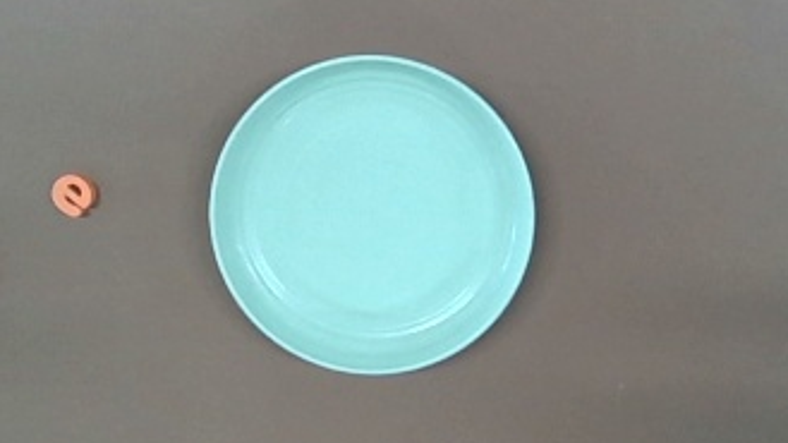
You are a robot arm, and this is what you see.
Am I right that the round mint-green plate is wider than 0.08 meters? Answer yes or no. Yes
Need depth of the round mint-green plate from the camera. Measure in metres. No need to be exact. 0.58 meters
